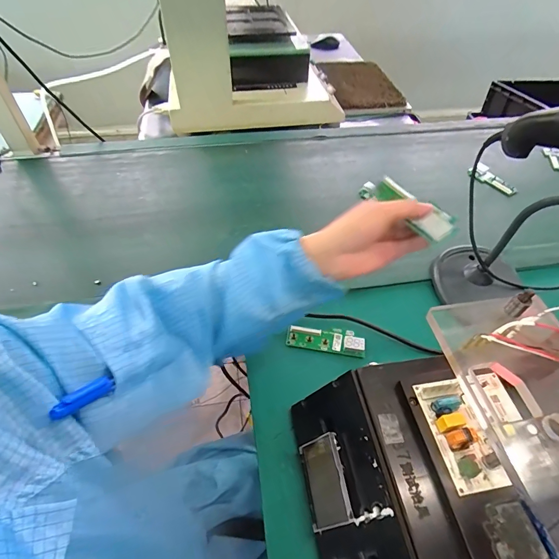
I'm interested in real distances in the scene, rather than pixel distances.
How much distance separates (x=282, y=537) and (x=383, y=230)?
30.0 cm

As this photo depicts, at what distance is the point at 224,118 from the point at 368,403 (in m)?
0.797

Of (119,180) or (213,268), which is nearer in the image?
(213,268)

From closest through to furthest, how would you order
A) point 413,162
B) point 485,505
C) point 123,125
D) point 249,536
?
point 485,505 < point 249,536 < point 413,162 < point 123,125

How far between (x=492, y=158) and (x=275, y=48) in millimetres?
617

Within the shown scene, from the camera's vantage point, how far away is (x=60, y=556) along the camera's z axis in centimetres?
16.7

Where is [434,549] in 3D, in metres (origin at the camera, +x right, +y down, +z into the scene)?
(0.114, 0.199, 0.258)

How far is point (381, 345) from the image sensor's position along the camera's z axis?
1.479 feet

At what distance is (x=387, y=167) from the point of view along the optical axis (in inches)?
30.04

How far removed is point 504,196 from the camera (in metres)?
0.703

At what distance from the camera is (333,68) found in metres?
1.169

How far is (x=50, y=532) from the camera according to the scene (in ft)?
0.556

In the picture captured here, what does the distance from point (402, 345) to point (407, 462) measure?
0.179 meters

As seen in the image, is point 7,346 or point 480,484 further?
point 480,484

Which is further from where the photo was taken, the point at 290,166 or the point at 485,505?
the point at 290,166

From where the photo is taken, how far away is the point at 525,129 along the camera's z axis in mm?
378

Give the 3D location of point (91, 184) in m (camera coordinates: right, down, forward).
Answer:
(-0.370, -0.187, 0.690)

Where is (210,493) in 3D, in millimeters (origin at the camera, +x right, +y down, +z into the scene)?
(-94, 293, 480)

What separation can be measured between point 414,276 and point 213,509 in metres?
0.435

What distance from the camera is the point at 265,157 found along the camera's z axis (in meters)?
0.722

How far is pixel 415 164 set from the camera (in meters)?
0.765

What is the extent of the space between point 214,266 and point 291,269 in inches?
3.46

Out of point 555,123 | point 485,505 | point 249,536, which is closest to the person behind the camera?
point 485,505
